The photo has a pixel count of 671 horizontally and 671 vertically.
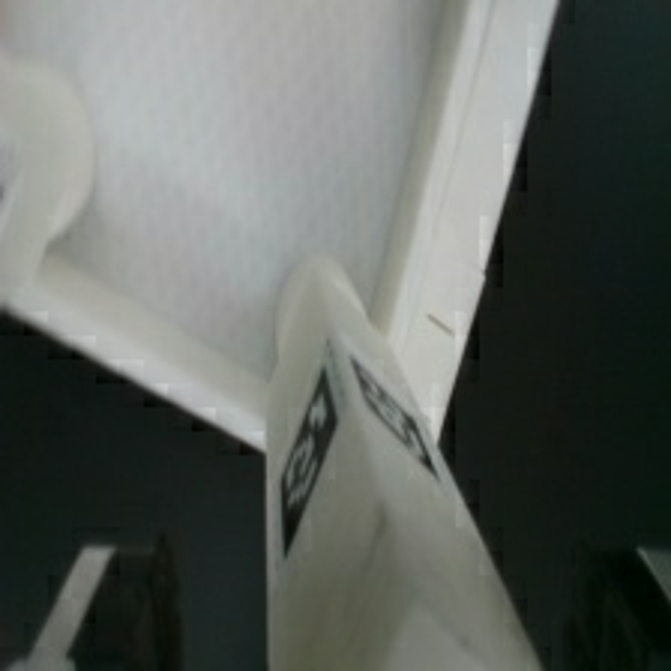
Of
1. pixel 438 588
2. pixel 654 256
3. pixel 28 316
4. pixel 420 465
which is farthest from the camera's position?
pixel 654 256

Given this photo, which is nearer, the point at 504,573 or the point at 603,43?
the point at 603,43

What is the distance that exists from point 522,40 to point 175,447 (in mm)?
155

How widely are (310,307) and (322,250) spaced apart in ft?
0.14

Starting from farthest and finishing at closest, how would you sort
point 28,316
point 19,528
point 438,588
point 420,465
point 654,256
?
1. point 654,256
2. point 19,528
3. point 28,316
4. point 420,465
5. point 438,588

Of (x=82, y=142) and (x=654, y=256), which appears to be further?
(x=654, y=256)

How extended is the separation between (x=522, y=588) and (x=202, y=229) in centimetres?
17.6

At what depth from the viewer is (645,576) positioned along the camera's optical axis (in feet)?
0.25

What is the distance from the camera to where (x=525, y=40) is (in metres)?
0.16

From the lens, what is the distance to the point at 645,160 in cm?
20.7

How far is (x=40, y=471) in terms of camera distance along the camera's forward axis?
183 mm

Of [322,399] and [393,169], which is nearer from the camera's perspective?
[322,399]

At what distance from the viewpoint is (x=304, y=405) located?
120mm

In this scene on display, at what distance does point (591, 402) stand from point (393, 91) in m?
0.13

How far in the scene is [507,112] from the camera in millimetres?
163

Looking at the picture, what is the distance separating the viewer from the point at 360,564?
7.1 centimetres

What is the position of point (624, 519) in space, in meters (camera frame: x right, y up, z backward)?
(0.141, -0.053, -0.235)

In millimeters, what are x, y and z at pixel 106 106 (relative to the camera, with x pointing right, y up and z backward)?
(-82, 44, -166)

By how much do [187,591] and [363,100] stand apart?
5.33 inches

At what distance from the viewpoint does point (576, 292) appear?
21.1 centimetres

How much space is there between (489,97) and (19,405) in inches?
7.19

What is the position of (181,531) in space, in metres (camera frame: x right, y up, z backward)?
(-0.066, -0.047, -0.196)

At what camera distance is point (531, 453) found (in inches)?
8.65
